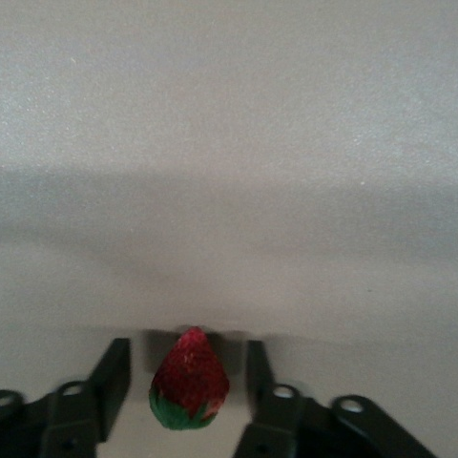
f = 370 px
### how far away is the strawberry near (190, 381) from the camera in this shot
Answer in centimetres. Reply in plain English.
The z-distance from the camera to the strawberry near (190, 381) is 14.2 cm.

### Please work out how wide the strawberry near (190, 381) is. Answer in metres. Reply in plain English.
A gripper closing on the strawberry near (190, 381) needs an opening of about 0.029 m.

